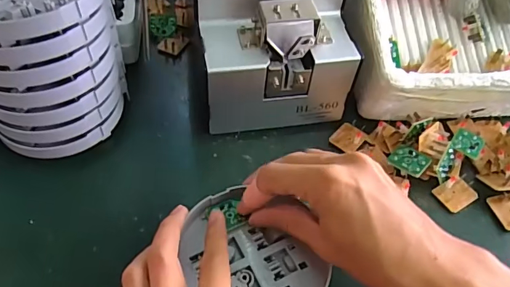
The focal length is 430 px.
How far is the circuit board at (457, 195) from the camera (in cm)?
35.1
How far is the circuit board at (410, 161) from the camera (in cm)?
35.6
